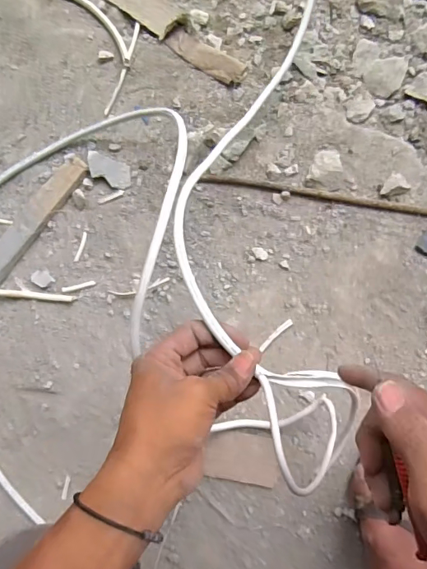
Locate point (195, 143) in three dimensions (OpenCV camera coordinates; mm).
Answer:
(-21, -168, 548)

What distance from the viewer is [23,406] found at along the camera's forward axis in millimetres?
588

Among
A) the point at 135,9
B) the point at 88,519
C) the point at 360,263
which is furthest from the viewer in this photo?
the point at 135,9

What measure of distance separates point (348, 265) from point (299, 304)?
0.07 m

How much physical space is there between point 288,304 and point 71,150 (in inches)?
13.17

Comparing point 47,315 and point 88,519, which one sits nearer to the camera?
point 88,519

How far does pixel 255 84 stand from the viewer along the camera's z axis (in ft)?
1.84

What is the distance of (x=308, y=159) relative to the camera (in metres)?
0.55

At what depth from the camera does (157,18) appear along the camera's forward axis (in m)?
0.58

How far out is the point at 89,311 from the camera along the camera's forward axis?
582 mm

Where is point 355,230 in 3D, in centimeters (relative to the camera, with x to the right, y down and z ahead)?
(16.9, -6.4, 53.9)

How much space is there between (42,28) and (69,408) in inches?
19.26

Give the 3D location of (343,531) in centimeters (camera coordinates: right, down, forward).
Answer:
(15.0, 28.5, 52.3)

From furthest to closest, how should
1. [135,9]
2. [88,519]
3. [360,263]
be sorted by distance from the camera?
[135,9] > [360,263] > [88,519]

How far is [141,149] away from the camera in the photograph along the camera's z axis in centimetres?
57.9

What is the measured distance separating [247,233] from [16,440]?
15.26 inches

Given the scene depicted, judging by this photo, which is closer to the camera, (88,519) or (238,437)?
(88,519)

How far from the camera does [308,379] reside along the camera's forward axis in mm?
364

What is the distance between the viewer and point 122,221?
1.891 feet

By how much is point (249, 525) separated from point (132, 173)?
449mm

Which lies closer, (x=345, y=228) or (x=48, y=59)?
(x=345, y=228)

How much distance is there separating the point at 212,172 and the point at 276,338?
0.708 feet

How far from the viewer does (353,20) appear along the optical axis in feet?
1.84
